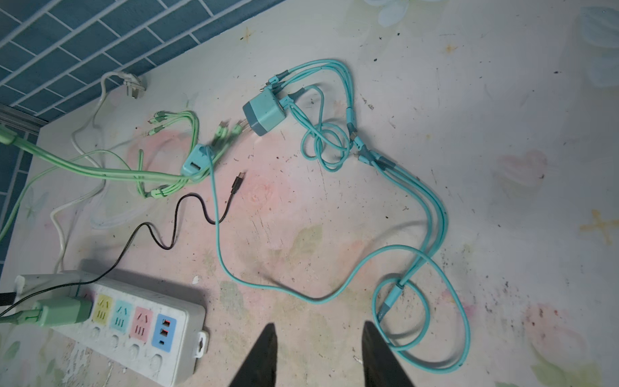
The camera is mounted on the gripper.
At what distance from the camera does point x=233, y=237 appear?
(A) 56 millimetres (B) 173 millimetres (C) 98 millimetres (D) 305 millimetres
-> (D) 305 millimetres
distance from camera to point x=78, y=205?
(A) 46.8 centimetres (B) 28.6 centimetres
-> (A) 46.8 centimetres
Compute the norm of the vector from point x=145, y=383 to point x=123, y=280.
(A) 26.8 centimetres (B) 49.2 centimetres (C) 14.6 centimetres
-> (C) 14.6 centimetres
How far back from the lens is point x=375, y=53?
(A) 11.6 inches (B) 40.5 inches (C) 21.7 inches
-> (A) 11.6 inches
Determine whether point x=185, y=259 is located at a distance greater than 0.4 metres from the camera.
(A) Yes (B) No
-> (B) No
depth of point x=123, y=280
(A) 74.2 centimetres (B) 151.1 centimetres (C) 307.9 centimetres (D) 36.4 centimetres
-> (D) 36.4 centimetres
